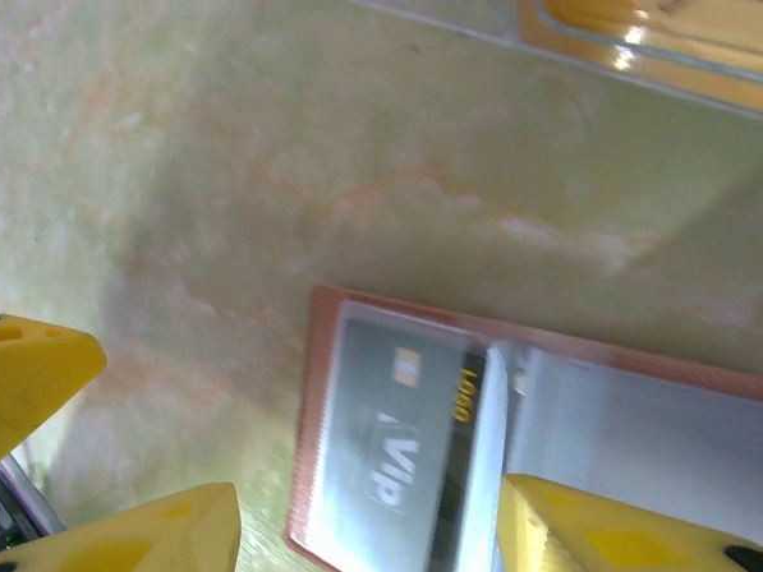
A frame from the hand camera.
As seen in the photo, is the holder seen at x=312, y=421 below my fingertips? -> No.
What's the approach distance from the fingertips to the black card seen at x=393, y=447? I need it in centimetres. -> Close to 5.7 cm.
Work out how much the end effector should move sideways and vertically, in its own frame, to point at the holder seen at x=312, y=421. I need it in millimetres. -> To center the holder seen at x=312, y=421 on the tool axis, the gripper moves 19 mm to the left and 45 mm down.
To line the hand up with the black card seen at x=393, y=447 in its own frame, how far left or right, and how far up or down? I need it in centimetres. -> To line the gripper up with the black card seen at x=393, y=447 in its own frame, it should move 1.0 cm to the right and 3.6 cm down.
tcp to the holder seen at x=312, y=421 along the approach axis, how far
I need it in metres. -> About 0.082 m, forward only.
